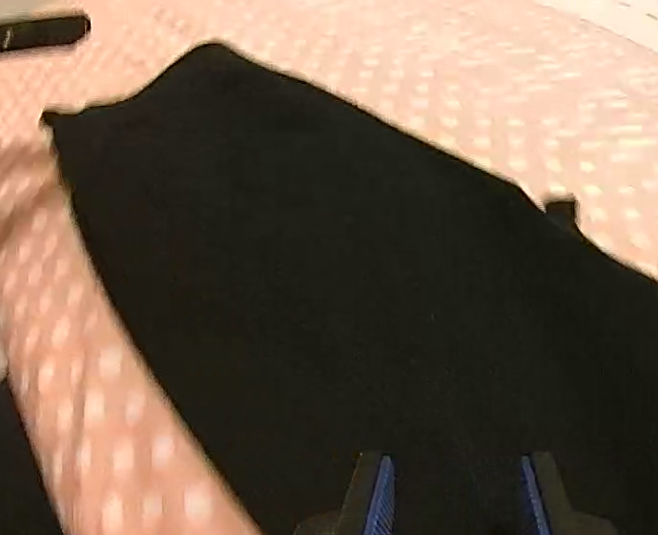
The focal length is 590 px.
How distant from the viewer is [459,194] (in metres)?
0.226

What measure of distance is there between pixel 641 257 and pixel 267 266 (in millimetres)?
150

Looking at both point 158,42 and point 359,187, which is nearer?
point 359,187

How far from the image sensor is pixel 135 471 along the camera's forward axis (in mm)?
180

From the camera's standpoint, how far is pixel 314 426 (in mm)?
175

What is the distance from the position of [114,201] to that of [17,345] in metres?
0.079

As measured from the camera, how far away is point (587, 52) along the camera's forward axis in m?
0.353

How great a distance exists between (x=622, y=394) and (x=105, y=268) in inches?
8.01

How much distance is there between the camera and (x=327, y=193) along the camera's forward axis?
23.9 cm

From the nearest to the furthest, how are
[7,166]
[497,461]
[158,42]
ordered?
[497,461], [7,166], [158,42]

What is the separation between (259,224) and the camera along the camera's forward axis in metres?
0.234

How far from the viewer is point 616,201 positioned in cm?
24.7

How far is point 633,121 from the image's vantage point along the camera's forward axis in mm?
295

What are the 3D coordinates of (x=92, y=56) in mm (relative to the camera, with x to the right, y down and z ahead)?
(-193, -166, 419)

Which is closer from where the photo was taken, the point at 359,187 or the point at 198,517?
the point at 198,517

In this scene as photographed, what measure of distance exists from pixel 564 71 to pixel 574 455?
27.1 centimetres

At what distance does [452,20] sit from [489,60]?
0.072m

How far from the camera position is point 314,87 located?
0.296m

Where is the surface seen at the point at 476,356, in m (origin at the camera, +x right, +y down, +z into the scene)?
(0.046, 0.028, 0.180)

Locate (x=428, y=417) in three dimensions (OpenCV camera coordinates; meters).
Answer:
(0.029, 0.045, 0.169)

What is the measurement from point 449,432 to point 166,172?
0.586ft

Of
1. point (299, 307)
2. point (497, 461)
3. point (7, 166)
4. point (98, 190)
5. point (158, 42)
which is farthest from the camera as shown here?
point (158, 42)

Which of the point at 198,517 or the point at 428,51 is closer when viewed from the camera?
the point at 198,517
